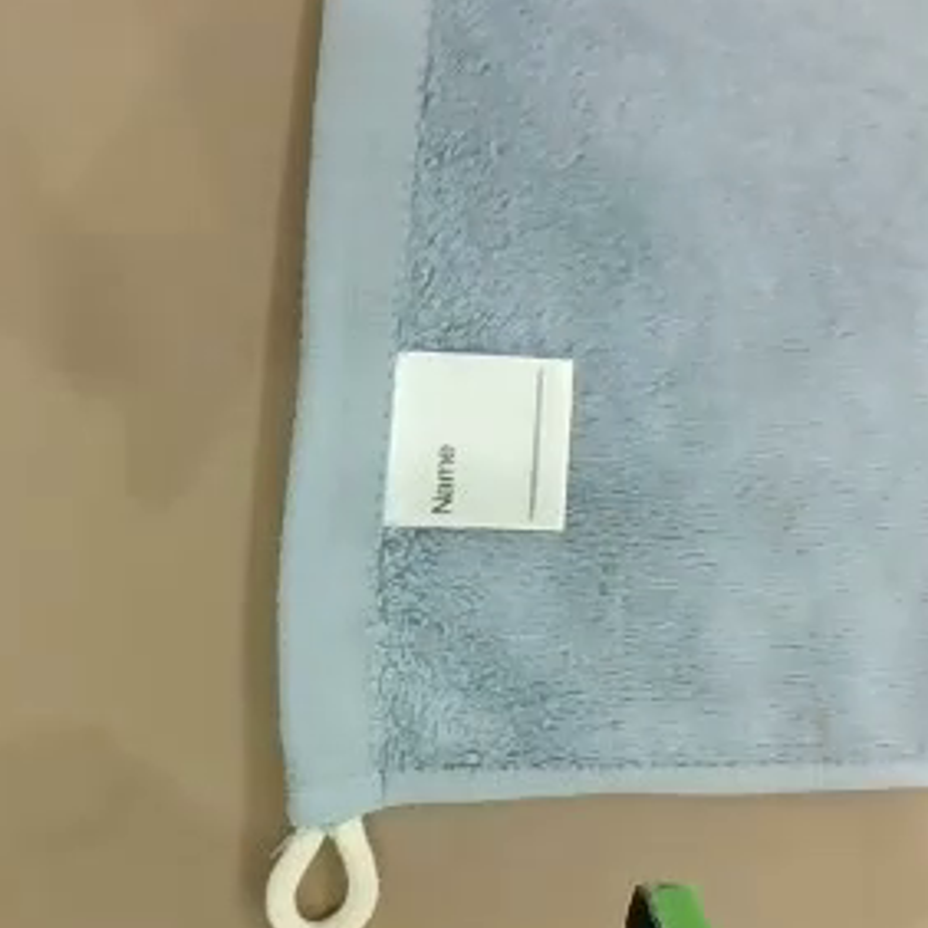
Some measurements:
<question>The tag near [475, 459] is the destination. Which way should the towel near [857, 120] be pushed: left or right?</question>
<answer>left</answer>
<question>Based on the photo, is the tag near [475, 459] too wide to grip with fingers that open to 0.01 meters? Reply YES or NO.</question>
<answer>YES</answer>
<question>Ignoring left and right, is the towel near [857, 120] up or down from the tag near [475, 459] in the picture?</question>
<answer>up</answer>
